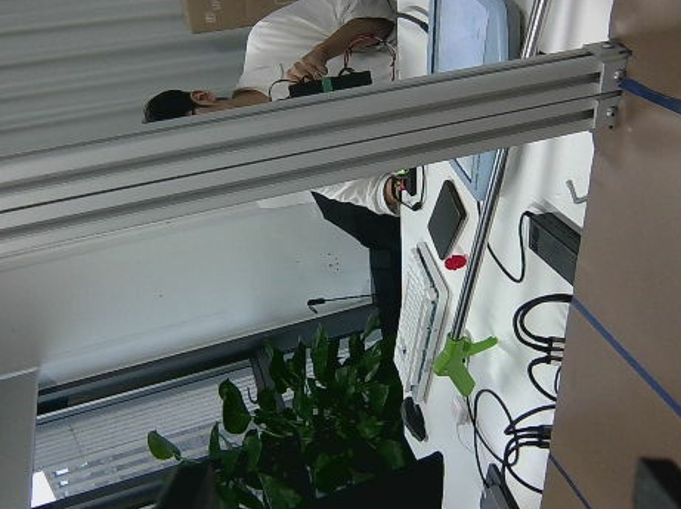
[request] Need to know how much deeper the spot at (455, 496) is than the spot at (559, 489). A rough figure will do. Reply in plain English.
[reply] by 66cm
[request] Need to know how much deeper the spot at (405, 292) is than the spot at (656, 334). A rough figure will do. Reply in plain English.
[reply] by 83cm
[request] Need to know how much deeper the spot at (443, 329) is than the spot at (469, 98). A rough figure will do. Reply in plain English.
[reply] by 82cm
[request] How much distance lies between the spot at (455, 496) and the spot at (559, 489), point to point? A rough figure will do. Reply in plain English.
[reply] Straight line: 70cm.
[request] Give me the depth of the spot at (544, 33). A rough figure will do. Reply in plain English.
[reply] The depth is 76cm.
